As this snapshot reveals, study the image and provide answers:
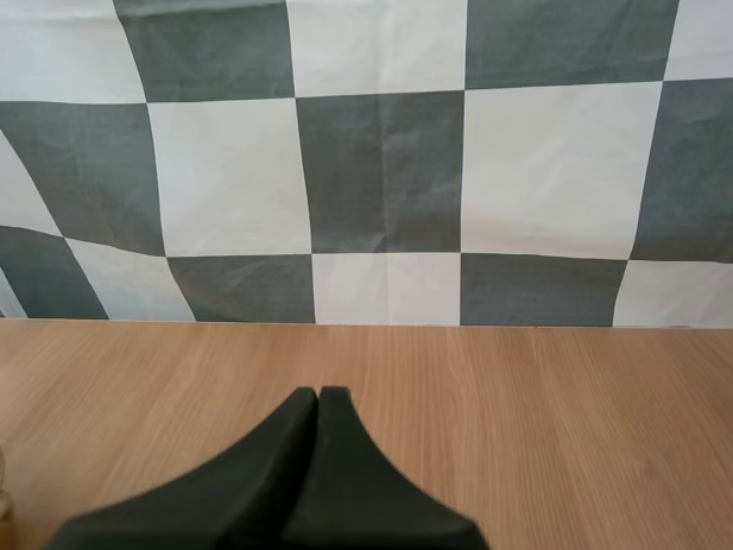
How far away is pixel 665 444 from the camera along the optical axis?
34.8 centimetres

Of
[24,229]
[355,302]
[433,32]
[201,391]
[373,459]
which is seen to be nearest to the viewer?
[373,459]

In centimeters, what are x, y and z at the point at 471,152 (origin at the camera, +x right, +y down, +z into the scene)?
(9.5, -11.1, 41.7)

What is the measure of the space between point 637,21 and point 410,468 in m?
0.382

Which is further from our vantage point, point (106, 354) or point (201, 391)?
point (106, 354)

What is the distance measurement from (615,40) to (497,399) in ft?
1.004

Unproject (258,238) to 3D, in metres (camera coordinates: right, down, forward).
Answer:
(-0.114, -0.039, 0.489)

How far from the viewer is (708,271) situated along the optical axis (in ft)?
1.382

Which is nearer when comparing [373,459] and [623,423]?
[373,459]

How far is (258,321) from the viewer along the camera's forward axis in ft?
1.705

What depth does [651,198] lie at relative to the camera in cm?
40.1

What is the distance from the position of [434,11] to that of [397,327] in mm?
295

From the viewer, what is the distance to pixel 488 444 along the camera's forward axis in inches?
14.07

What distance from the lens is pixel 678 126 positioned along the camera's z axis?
372 millimetres

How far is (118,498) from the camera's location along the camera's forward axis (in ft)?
1.096

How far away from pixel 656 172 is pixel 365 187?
258 millimetres

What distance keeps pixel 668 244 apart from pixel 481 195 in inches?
6.91

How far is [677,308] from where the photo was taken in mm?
448

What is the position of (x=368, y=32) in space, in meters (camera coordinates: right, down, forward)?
(0.002, -0.205, 0.389)

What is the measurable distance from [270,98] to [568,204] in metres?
0.292

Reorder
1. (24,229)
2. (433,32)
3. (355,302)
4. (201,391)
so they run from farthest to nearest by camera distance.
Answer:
(24,229), (355,302), (201,391), (433,32)

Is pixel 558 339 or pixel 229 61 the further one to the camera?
pixel 558 339

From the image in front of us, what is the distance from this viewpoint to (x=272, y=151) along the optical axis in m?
0.449
